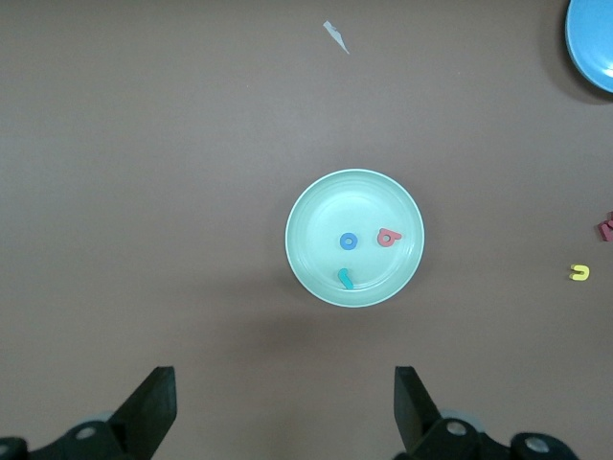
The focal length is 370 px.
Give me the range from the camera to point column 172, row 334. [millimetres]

Maybe 566 millimetres.

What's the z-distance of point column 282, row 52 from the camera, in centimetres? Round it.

Roughly 52 centimetres.

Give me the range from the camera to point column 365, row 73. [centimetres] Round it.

I'd estimate 53 centimetres.

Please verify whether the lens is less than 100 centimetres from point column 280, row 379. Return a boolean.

True

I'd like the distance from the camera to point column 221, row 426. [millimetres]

The depth is 583 millimetres.

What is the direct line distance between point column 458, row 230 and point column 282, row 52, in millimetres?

It comes to 364 millimetres.

